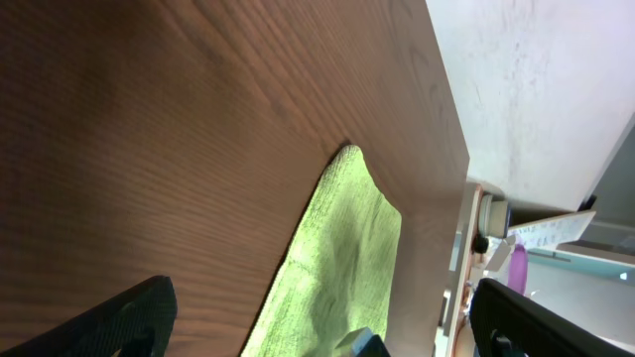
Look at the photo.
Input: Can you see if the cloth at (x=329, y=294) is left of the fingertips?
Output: Nope
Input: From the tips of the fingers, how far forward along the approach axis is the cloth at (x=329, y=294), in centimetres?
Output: 21.2cm
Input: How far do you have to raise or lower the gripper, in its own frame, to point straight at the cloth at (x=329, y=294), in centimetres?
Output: Down: 21.7cm
